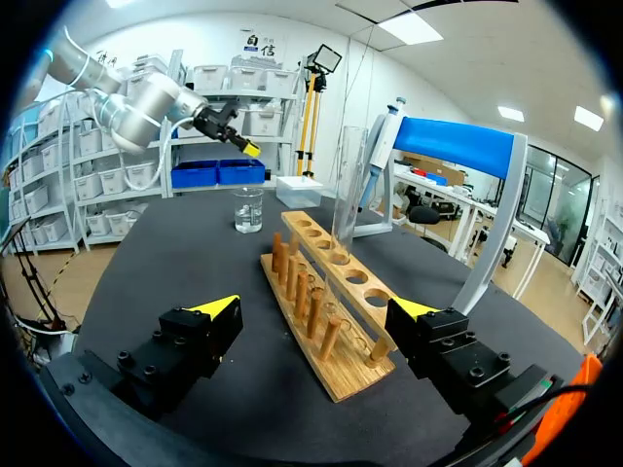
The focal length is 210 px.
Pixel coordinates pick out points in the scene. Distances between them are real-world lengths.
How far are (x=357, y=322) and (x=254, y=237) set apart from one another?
26.0 centimetres

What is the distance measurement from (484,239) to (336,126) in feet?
9.148

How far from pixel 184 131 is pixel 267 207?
139.1 centimetres

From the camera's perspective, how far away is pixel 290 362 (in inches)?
6.72

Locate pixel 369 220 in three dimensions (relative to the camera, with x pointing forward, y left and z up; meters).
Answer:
(0.556, -0.149, 0.019)

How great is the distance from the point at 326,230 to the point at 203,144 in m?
2.061

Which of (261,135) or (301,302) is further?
(261,135)

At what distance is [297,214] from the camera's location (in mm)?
299

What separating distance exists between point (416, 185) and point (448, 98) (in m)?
3.364

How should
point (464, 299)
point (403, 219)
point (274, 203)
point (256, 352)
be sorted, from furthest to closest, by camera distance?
point (403, 219), point (274, 203), point (464, 299), point (256, 352)

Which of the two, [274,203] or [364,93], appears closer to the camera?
[274,203]

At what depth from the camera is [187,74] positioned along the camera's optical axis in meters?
1.358

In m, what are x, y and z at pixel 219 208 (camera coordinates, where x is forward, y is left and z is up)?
(0.526, 0.267, 0.052)

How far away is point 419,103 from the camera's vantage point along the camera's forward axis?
288.5 cm

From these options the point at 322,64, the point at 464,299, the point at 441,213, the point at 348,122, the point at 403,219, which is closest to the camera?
the point at 464,299

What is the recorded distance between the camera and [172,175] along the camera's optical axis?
137.4 centimetres

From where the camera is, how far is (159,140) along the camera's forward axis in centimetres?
123.0

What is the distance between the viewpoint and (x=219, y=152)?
1.972 metres

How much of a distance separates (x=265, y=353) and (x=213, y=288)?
0.411 ft

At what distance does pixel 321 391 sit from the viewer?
14.3 cm

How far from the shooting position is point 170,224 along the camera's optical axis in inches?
15.98

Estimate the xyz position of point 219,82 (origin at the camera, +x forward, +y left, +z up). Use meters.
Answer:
(1.252, 0.799, 1.207)

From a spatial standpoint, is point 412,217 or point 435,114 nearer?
point 412,217
